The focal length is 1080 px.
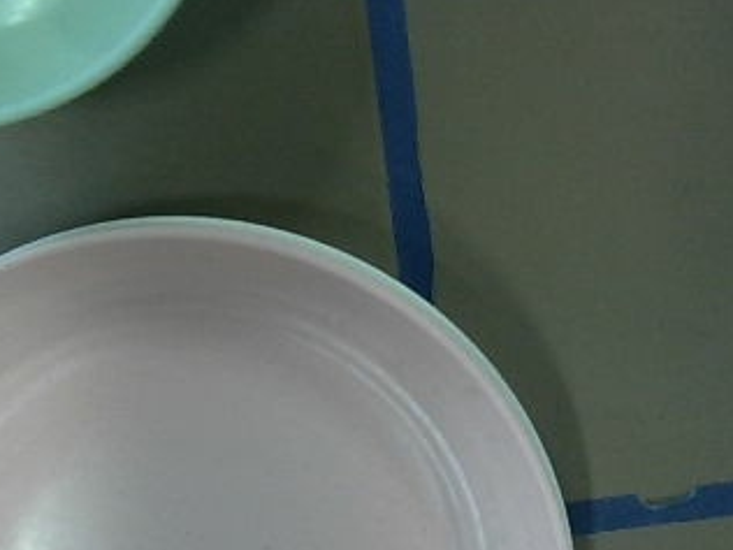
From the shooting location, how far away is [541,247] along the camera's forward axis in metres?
0.304

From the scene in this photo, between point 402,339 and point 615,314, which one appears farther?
point 615,314

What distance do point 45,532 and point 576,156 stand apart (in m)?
0.180

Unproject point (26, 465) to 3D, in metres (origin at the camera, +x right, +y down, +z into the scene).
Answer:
(-0.093, 0.052, 0.289)

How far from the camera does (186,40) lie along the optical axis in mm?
296

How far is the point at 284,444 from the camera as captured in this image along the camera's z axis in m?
0.294

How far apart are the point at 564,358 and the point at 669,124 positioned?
0.070 metres

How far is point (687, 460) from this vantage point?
309 millimetres

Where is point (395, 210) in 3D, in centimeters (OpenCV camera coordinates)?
(0.8, -1.8, 30.1)

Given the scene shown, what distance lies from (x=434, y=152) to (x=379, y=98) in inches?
0.82

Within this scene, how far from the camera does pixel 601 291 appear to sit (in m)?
0.306

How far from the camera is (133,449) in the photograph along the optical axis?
0.292 meters

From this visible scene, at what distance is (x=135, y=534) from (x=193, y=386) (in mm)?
46

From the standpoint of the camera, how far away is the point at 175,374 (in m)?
0.290

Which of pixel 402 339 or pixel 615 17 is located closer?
pixel 402 339

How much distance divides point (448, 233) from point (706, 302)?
7.6 centimetres

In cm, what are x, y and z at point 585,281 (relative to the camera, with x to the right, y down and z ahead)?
(6.1, 0.2, 30.5)

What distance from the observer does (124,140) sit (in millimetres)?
297

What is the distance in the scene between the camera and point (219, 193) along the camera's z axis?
0.299 m

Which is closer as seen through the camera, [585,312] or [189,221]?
[189,221]

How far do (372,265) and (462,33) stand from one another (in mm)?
67
